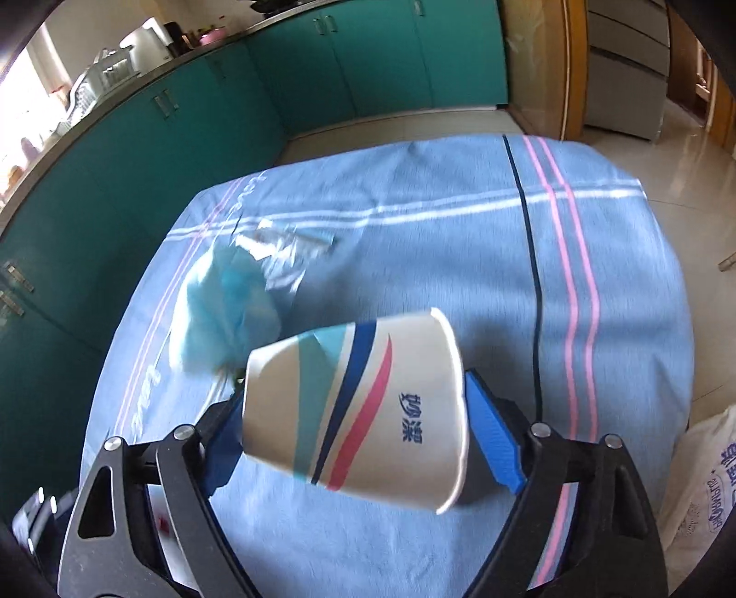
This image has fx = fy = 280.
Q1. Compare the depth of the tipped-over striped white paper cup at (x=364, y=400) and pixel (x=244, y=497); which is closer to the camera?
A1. the tipped-over striped white paper cup at (x=364, y=400)

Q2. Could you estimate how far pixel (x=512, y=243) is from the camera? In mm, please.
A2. 159 millimeters

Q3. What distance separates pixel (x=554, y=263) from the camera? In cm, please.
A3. 14 centimeters

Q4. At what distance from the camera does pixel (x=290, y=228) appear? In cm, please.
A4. 24 centimeters

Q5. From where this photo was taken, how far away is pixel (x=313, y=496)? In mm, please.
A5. 124 millimeters

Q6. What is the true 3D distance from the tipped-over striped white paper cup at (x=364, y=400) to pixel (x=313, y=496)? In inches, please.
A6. 3 inches

